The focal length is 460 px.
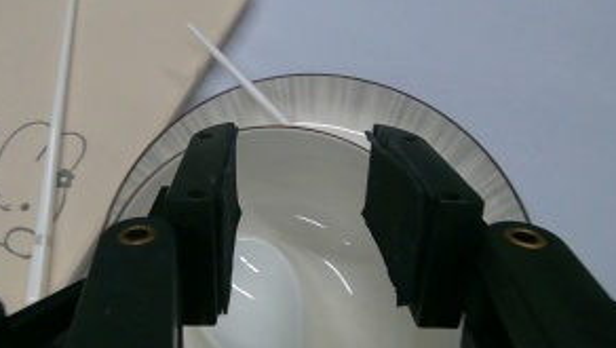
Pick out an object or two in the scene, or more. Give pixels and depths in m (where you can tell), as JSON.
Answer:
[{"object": "white bowl", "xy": [313, 199], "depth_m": 0.192}, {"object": "white spoon", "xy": [264, 298], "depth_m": 0.195}, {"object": "striped plate", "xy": [469, 167]}]

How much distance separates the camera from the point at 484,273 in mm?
75

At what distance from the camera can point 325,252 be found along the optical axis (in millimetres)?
208

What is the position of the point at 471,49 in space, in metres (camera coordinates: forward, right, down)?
(0.291, 0.101, -0.078)

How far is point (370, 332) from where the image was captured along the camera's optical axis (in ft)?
0.67

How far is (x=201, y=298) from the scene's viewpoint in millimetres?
79

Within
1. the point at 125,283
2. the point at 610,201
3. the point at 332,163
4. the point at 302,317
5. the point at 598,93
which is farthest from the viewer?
the point at 598,93

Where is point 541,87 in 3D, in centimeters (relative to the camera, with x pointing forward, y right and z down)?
(28.0, 13.6, -5.1)

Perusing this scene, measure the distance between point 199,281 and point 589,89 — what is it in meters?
0.28

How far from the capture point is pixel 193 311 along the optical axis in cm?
8.0

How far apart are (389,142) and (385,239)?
20 millimetres

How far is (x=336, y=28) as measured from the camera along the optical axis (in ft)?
0.97

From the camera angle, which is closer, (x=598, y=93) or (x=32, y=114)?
(x=32, y=114)

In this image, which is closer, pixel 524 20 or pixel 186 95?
pixel 186 95

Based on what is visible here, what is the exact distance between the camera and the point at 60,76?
26.1cm

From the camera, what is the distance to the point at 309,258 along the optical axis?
208 millimetres

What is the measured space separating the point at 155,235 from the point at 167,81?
0.707 feet
